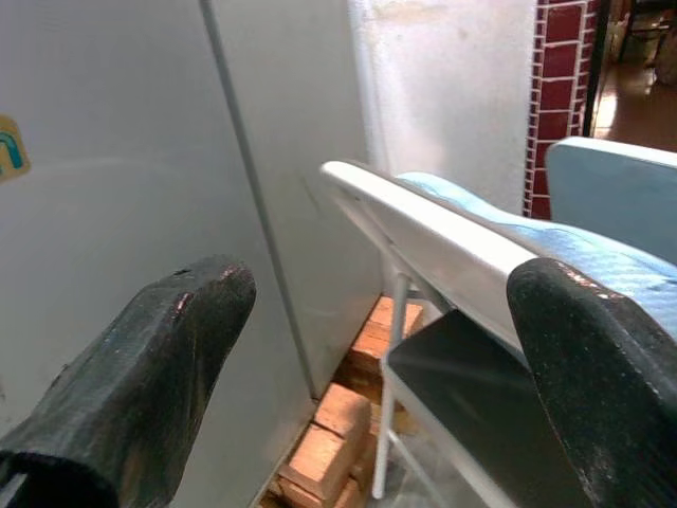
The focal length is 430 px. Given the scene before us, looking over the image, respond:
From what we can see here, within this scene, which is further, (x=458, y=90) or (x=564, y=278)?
(x=458, y=90)

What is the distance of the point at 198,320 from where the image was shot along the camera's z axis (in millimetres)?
74

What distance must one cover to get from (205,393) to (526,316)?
0.068 meters

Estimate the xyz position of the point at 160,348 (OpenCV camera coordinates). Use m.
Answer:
(-0.026, 0.015, 0.063)

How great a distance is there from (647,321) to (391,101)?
84.7cm

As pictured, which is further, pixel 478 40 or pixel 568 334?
pixel 478 40

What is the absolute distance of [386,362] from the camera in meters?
0.649

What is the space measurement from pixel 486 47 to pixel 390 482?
84.1 cm

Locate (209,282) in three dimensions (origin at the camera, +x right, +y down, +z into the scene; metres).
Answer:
(-0.024, 0.006, 0.082)

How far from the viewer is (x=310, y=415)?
81.0 centimetres

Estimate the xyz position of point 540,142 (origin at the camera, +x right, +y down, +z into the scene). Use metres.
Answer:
(0.348, -0.185, 0.737)

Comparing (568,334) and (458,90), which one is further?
(458,90)

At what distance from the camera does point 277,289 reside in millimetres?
675

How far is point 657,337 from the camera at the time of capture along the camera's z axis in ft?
0.212

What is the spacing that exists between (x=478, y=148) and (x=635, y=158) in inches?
11.87

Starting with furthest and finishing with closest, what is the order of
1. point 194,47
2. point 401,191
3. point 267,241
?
1. point 267,241
2. point 194,47
3. point 401,191

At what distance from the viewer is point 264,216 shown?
24.77 inches

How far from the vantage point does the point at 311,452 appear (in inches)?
30.09

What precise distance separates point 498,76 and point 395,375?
0.525m

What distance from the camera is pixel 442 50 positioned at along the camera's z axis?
2.489 ft

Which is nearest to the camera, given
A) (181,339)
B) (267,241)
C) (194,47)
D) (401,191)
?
(181,339)

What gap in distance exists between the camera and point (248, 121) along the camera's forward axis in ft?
1.896

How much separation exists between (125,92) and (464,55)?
56.8cm
